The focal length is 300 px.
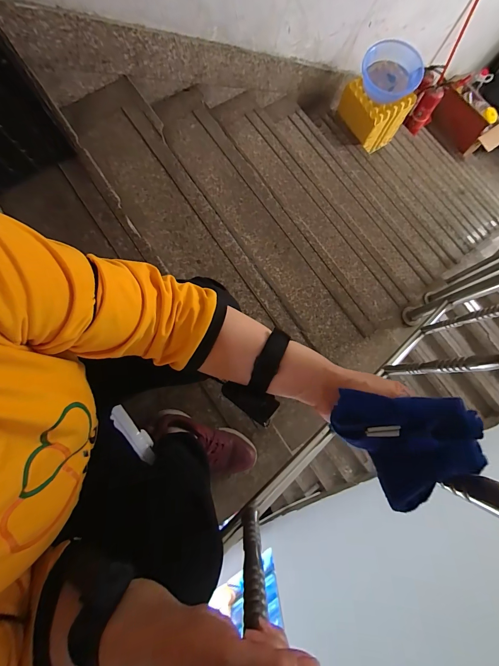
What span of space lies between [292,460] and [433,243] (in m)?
1.90

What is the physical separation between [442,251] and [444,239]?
0.574ft

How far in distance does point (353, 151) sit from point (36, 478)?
2.39 m

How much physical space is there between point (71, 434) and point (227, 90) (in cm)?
188.5

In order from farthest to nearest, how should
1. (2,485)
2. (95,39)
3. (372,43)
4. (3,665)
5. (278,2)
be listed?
(372,43)
(278,2)
(95,39)
(3,665)
(2,485)

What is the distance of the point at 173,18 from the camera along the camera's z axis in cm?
111.9

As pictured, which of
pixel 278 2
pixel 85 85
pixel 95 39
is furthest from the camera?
pixel 278 2

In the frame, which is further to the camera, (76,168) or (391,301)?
(391,301)

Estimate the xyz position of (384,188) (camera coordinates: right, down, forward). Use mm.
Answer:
(886, -946, 1948)

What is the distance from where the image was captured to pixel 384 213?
1714mm

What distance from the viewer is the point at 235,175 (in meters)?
1.30

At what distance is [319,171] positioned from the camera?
1745 mm

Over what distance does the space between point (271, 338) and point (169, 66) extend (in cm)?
150.6

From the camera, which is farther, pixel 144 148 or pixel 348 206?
pixel 348 206

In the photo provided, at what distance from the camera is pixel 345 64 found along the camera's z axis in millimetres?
1948

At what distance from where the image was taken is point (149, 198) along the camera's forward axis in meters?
1.07

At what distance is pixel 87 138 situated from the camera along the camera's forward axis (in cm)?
114.6

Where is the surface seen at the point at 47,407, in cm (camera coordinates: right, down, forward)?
(-16.2, 6.0, 24.3)

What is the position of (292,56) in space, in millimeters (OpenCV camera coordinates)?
(238, -1531, 1635)

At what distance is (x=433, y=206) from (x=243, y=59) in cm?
163.0

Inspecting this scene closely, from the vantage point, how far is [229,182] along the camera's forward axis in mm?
1297

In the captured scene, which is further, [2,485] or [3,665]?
[3,665]

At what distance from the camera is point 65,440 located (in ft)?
0.92
